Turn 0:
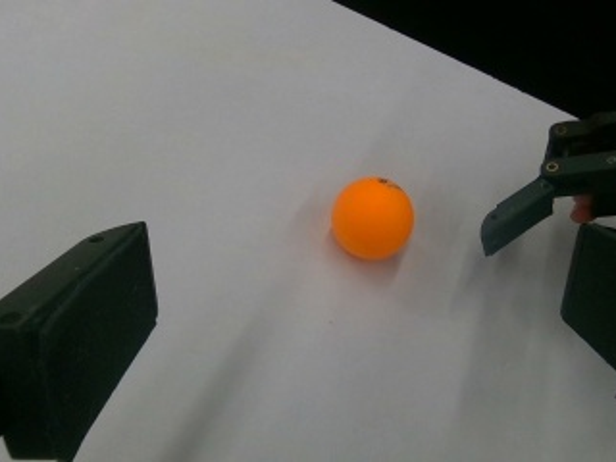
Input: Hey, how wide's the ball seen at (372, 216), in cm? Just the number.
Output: 3.8
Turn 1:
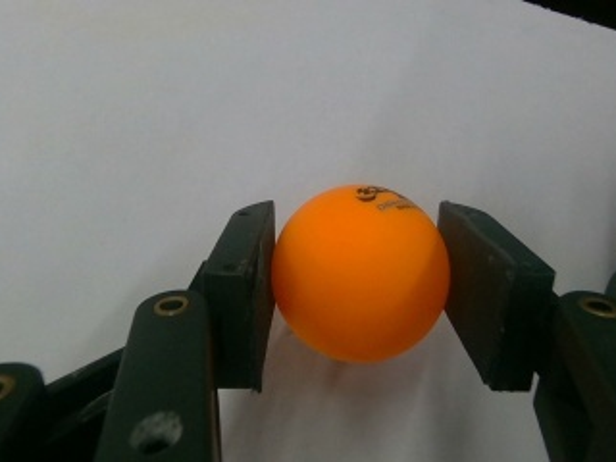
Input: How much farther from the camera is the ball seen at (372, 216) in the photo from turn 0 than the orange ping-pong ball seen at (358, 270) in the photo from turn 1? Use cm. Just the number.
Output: 11.0
